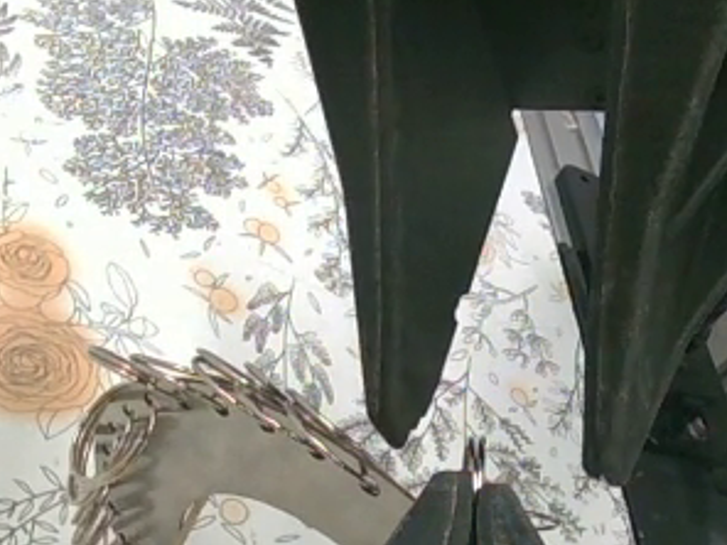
Q1. What is the distance between the camera and the spot at (x=195, y=305)?
A1. 35 cm

Q2. What is the distance between the camera and the spot at (x=266, y=60)?
A2. 49 cm

Q3. What is the distance between the camera and the spot at (x=431, y=173)?
A3. 16 cm

Q4. What is the distance between the camera and the spot at (x=544, y=65)?
A4. 19 cm

Q5. What is the distance between the camera and the spot at (x=251, y=180)?
A5. 42 cm

